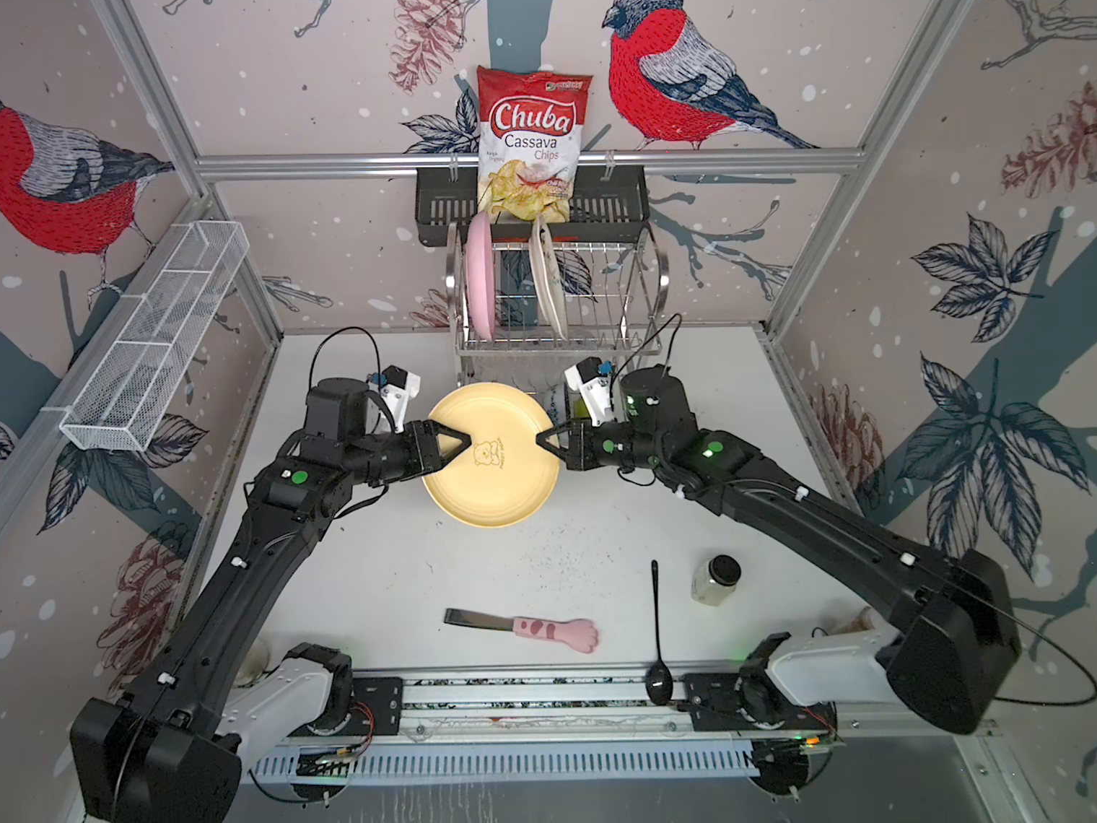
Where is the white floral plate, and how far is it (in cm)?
(544, 249), 86.2 cm
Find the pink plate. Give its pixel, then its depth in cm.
(479, 256), 71.2 cm
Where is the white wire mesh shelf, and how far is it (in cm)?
(147, 341), 78.8 cm
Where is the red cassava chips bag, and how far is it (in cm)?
(529, 129), 84.1 cm
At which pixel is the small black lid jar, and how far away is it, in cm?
(713, 580), 77.3 cm
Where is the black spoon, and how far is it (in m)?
(660, 687), 0.762 m
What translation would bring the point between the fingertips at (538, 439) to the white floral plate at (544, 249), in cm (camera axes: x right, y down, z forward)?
1.7, -30.0, 9.8
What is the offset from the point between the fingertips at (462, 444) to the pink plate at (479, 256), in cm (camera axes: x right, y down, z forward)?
2.5, -25.7, -2.0
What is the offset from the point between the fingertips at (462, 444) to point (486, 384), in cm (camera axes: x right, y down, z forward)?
3.4, -8.3, 1.9
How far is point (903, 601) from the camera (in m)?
0.428
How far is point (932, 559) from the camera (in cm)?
44.0
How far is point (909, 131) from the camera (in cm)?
87.7
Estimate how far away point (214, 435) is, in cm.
104.2
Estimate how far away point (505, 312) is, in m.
1.260
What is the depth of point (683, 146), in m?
0.957
